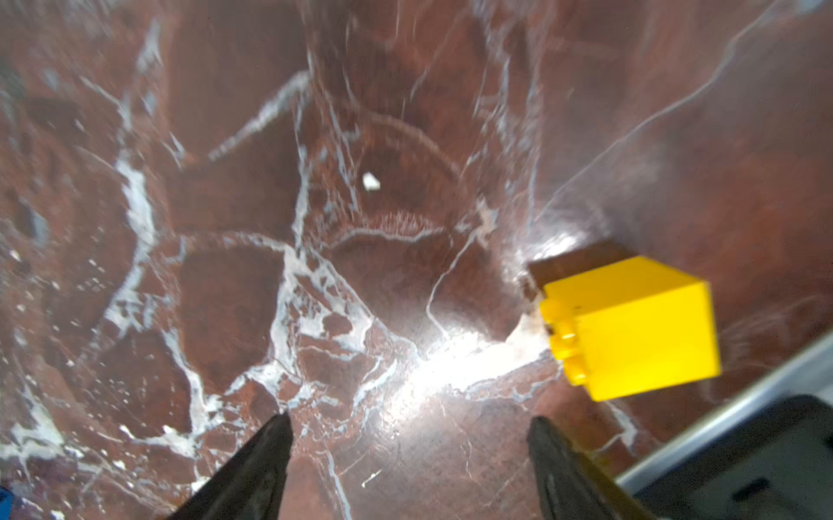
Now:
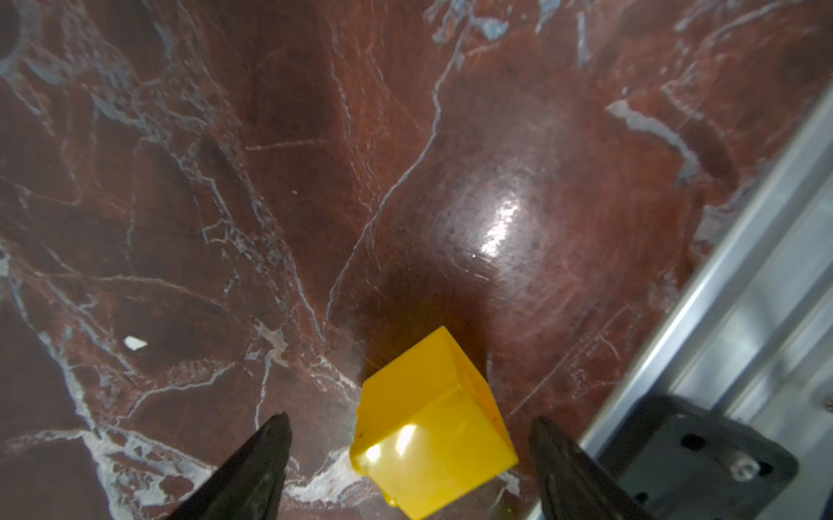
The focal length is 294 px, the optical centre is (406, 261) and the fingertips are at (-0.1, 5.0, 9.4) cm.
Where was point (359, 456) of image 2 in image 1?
[579, 319]
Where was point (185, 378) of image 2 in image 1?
[395, 227]
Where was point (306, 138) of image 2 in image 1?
[604, 45]
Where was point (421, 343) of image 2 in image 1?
[618, 263]
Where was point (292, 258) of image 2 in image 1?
[539, 149]
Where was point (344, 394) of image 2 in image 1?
[521, 291]
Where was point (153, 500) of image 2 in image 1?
[311, 330]
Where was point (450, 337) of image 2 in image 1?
[651, 264]
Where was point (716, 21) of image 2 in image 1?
out of view
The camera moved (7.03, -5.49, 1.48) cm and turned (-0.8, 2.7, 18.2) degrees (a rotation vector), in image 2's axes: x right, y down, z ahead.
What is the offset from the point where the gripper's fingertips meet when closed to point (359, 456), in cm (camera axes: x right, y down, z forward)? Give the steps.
In image 1: (579, 319)
Lens distortion: small
Corrected for the turn = (579, 319) rotated by (0.8, -2.7, -18.2) degrees = (569, 260)
Shift in x = 569 - 359 = 210 px
Pixels from centre = 569 - 406 = 163 px
Depth = (focal length × move right - pixels from centre × move ahead) / shift = (294 × 7.03 - 163 × 1.48) / 210 = (2066.82 - 241.24) / 210 = 1825.58 / 210 = 8.7 cm
Right of the camera ≈ -1.4 cm
Down from the camera ≈ 5.4 cm
Offset = (right, down, depth) - fingertips = (-1.4, 5.4, 8.7) - (-0.1, 5.0, 9.4) = (-1.3, 0.4, -0.7) cm
If I closed now, would that point be between the fingertips? yes
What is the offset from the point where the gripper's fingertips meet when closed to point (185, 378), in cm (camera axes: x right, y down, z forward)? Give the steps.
In image 1: (395, 227)
Lens distortion: small
Corrected for the turn = (395, 227) rotated by (0.8, -2.7, -18.2) degrees = (371, 230)
Shift in x = 371 - 185 = 186 px
Pixels from centre = 371 - 406 = -35 px
Depth = (focal length × move right - pixels from centre × move ahead) / shift = (294 × 7.03 - (-35) × 1.48) / 186 = (2066.82 - (-51.8)) / 186 = 2118.62 / 186 = 11.4 cm
Right of the camera ≈ -8.6 cm
Down from the camera ≈ 4.3 cm
Offset = (right, down, depth) - fingertips = (-8.6, 4.3, 11.4) - (-0.1, 5.0, 9.4) = (-8.5, -0.7, 2.0) cm
If I closed now, would that point be between the fingertips? no
